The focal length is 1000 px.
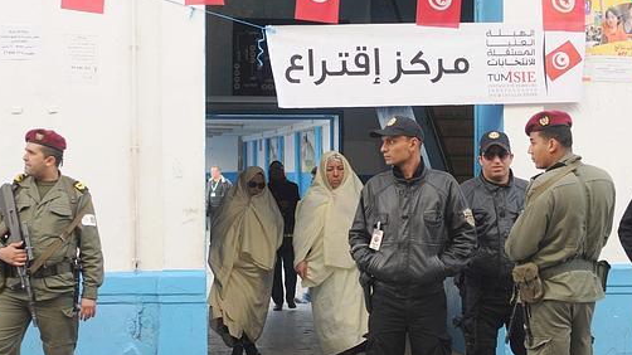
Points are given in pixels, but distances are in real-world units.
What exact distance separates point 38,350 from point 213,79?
5.39m

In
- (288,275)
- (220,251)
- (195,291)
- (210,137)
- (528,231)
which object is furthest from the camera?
(210,137)

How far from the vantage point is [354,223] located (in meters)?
5.65

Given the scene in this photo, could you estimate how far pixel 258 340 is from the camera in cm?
944

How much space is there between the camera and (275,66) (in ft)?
22.4

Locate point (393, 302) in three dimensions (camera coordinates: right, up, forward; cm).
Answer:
(42, -68, 544)

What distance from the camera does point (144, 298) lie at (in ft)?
21.7

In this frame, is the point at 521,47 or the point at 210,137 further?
the point at 210,137

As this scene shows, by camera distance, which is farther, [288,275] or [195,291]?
[288,275]

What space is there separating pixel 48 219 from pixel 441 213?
2.21 m

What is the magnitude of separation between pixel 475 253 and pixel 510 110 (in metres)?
1.36

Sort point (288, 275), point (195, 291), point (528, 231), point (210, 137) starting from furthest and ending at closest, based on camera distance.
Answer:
point (210, 137)
point (288, 275)
point (195, 291)
point (528, 231)

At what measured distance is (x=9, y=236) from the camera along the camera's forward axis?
18.7 ft

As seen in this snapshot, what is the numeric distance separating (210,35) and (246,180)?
3184mm

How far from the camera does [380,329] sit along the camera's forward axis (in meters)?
5.47

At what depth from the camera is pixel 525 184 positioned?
6.27 meters

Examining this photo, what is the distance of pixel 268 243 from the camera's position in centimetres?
856

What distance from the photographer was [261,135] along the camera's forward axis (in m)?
12.1

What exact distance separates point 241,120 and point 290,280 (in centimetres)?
187

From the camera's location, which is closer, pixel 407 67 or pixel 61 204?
pixel 61 204

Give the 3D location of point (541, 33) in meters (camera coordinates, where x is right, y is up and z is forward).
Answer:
(1.57, 1.00, 6.93)

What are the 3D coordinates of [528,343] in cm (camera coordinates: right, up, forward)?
(110, -86, 518)

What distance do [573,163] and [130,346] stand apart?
10.4 ft
